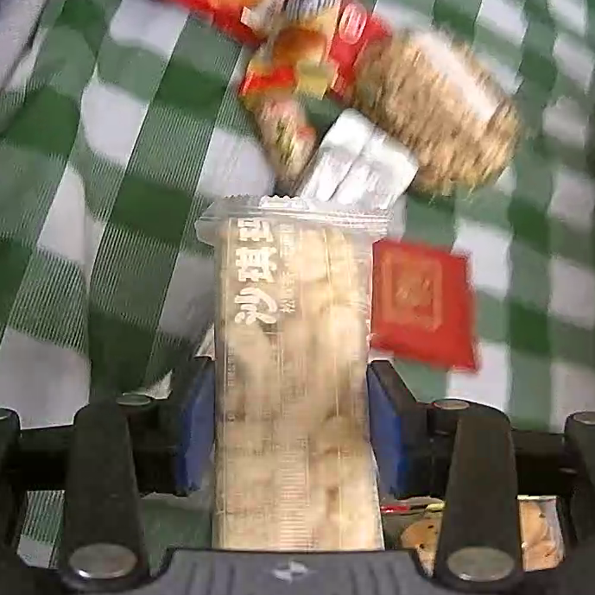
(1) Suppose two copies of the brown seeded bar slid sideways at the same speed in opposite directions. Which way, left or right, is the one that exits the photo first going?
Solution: Right.
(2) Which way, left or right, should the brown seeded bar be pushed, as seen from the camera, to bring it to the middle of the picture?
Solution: Left.
